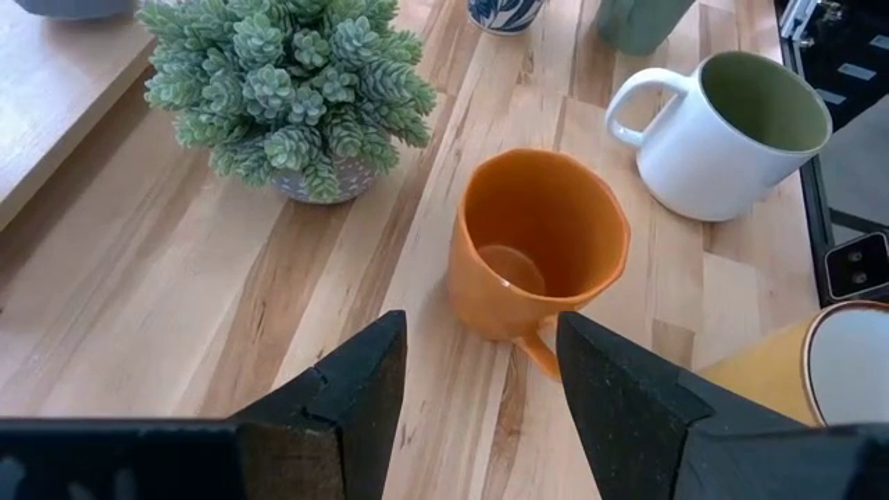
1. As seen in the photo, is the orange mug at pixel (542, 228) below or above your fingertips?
Above.
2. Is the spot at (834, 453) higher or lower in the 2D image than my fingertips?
Lower.
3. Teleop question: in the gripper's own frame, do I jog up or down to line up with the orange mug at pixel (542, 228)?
Down.
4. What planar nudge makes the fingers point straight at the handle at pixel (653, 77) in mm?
Right by 133 mm / up by 65 mm.
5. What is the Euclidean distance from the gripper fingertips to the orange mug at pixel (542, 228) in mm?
188 mm.
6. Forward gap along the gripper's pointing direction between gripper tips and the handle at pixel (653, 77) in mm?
240 mm.
